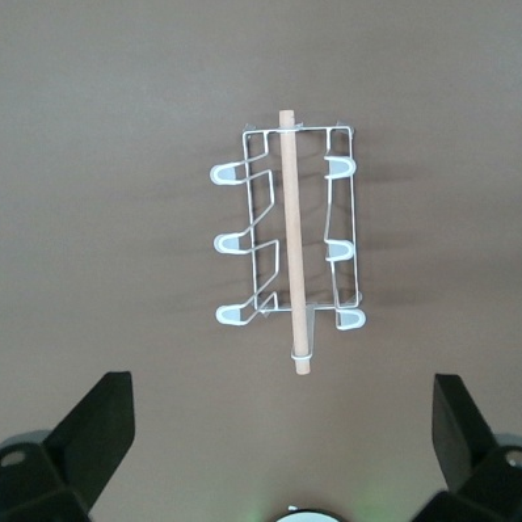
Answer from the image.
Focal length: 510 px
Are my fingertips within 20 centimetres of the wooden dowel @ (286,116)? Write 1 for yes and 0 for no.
0
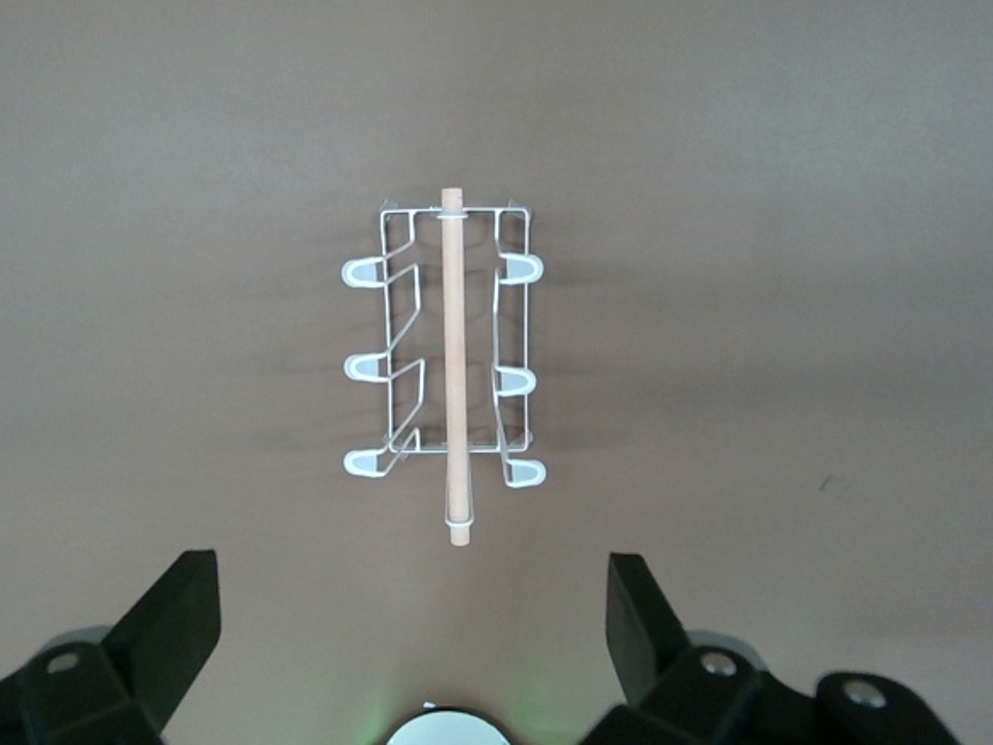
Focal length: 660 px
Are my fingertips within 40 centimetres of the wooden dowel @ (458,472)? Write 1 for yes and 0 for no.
1
